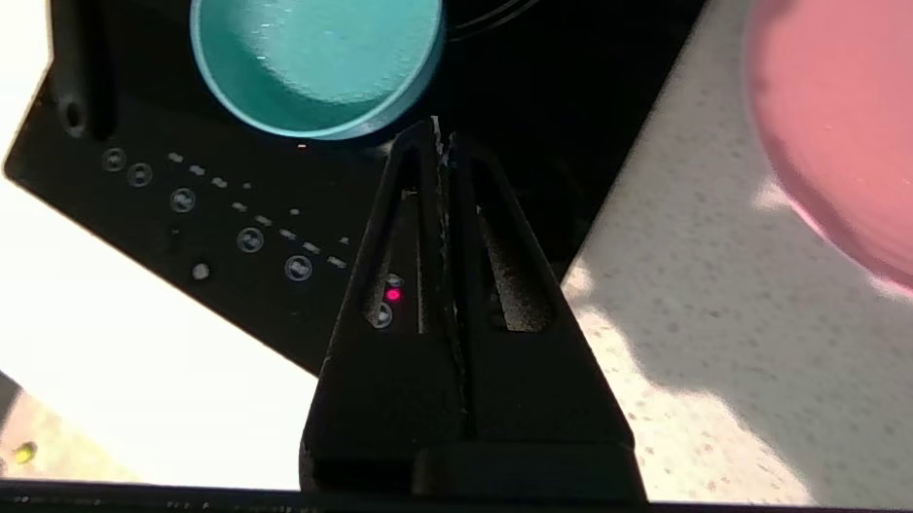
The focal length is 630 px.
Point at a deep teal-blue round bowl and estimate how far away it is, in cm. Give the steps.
Location: (315, 24)
Opposite edges: (190, 21), (442, 2)
Apparent size = sqrt((442 - 190)^2 + (21 - 2)^2) = 253 px
Physical size ≈ 11.7 cm
Depth = focal length * physical size / apparent size = 630 * 11.7 / 253 = 29.1 cm
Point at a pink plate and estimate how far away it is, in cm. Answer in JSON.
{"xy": [873, 18], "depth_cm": 25.7}
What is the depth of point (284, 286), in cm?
32.7
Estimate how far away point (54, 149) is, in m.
0.37
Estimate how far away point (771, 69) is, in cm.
26.6
